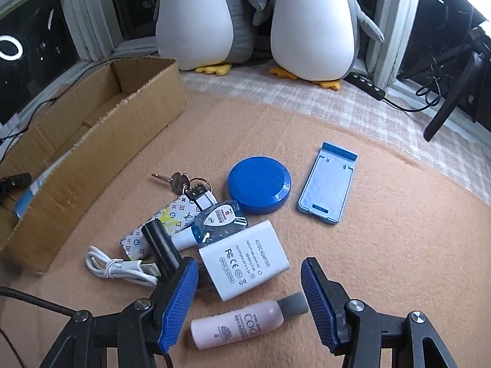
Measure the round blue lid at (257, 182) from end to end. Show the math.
Physical size ~ 5.0 cm
Edge pixels: (239, 161), (280, 207)
Size in the image = sqrt((280 - 239)**2 + (207 - 161)**2) = 62 px
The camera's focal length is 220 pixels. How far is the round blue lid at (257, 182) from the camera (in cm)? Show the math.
Distance from the camera = focal length * physical size / size in the image = 220 * 5.0 / 62 = 17.7 cm
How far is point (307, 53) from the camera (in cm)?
22.6
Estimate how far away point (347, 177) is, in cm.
18.1
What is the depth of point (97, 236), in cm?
16.2
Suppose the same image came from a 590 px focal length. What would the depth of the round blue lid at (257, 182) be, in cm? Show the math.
Distance from the camera = focal length * physical size / size in the image = 590 * 5.0 / 62 = 47.6 cm
